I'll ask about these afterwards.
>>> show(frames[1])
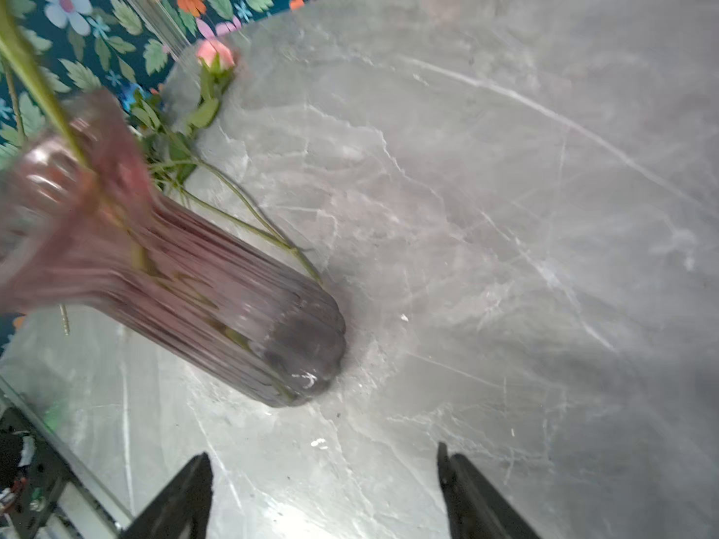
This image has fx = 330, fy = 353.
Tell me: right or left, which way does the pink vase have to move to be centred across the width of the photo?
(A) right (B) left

(A) right

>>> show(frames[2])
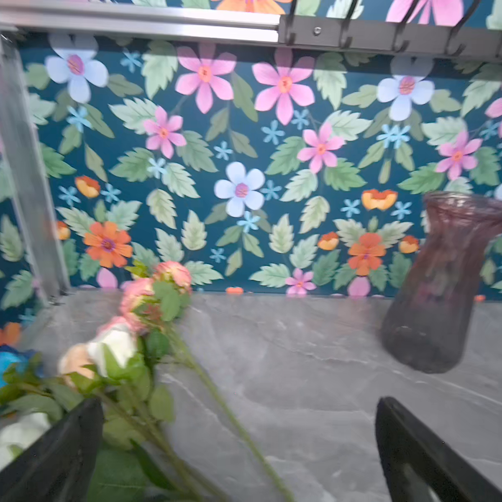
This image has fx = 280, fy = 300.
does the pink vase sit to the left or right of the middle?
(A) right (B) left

(A) right

